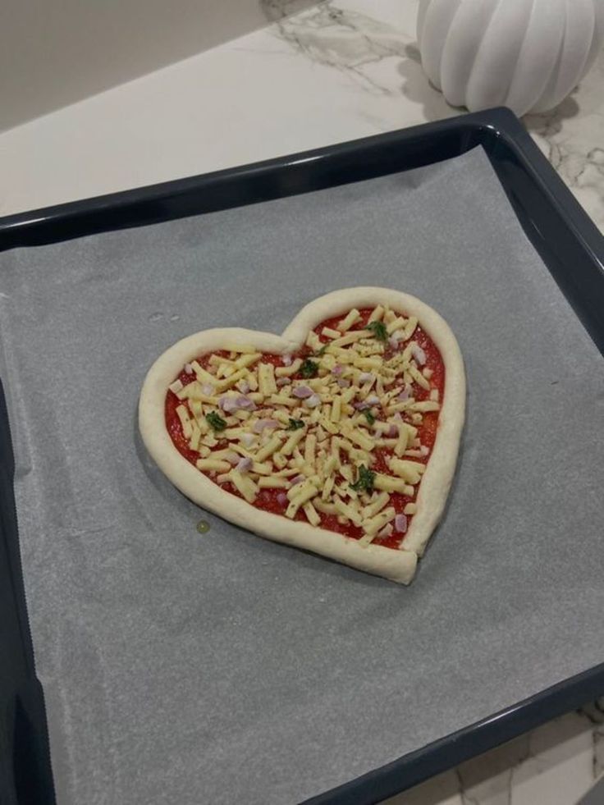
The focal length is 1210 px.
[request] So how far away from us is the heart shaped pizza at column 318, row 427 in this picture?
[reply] approx. 31.7 inches
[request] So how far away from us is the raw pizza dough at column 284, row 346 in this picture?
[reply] approx. 33.2 inches
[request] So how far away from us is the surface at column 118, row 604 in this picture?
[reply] approx. 30.0 inches
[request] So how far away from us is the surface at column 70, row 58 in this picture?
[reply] approx. 38.6 inches
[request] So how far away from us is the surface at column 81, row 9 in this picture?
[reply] approx. 37.6 inches
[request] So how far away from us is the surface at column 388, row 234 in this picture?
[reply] approx. 35.9 inches
